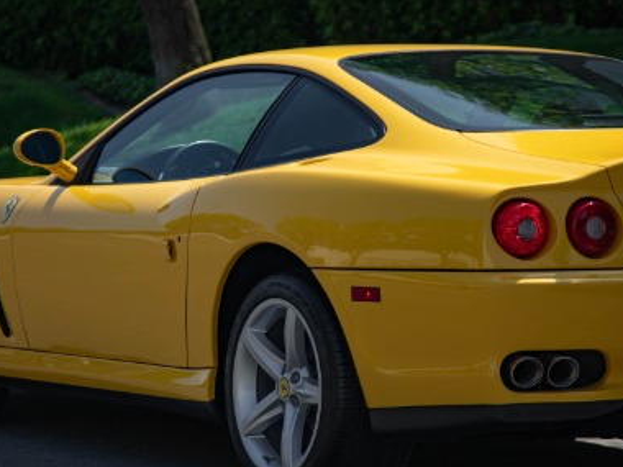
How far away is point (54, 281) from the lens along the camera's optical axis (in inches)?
396

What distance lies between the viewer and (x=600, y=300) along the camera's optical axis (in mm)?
7607

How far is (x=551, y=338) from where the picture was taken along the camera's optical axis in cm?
759

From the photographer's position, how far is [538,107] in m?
8.75

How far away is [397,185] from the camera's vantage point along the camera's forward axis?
8.03 m

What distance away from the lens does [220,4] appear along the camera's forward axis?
34307mm

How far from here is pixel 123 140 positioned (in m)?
10.3

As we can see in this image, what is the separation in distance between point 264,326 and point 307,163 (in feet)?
1.74

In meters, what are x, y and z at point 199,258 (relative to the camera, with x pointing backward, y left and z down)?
(-8.95, 0.36, 0.08)

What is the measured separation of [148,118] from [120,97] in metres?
23.5

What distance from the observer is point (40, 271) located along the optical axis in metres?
10.2

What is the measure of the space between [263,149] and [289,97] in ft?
0.78

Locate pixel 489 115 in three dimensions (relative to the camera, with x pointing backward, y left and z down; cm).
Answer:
(-860, -55, -37)

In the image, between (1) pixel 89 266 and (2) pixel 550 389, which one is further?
(1) pixel 89 266

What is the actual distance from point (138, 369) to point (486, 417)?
203cm

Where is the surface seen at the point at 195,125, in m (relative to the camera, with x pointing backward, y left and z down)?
(-10.11, 0.42, -0.40)

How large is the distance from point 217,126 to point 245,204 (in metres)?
2.28

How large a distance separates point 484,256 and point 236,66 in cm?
238

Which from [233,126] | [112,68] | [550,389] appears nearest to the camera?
[550,389]

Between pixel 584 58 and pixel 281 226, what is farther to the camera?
pixel 584 58

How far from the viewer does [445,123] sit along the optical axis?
8466mm

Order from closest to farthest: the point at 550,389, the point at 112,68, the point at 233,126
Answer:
1. the point at 550,389
2. the point at 233,126
3. the point at 112,68

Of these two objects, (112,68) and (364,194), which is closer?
(364,194)
